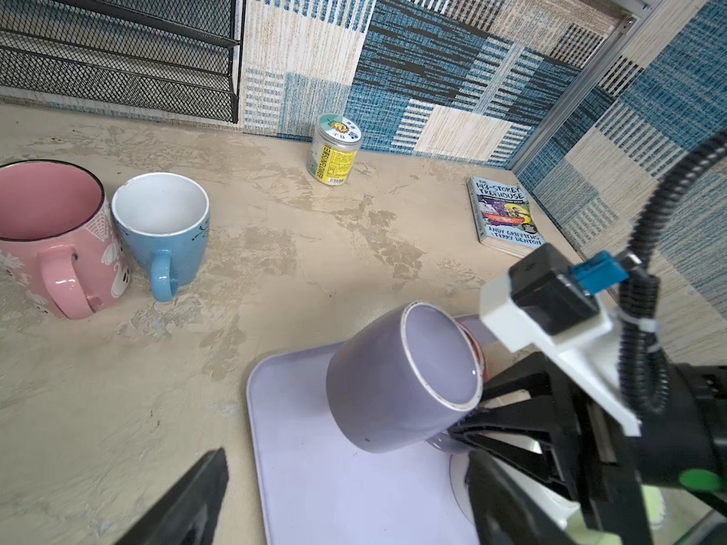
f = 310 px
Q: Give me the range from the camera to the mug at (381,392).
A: roughly 200mm
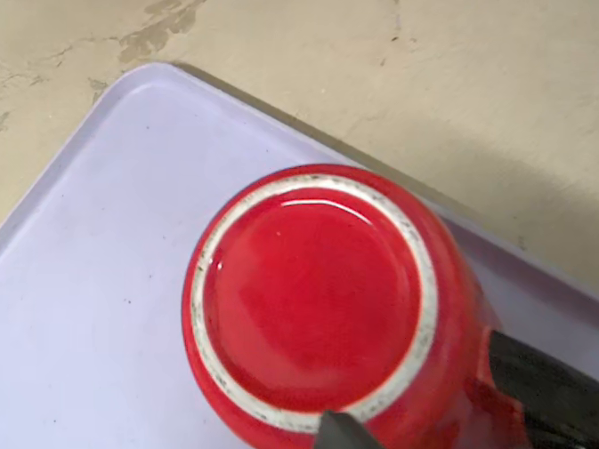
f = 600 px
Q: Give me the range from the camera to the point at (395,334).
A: roughly 177mm
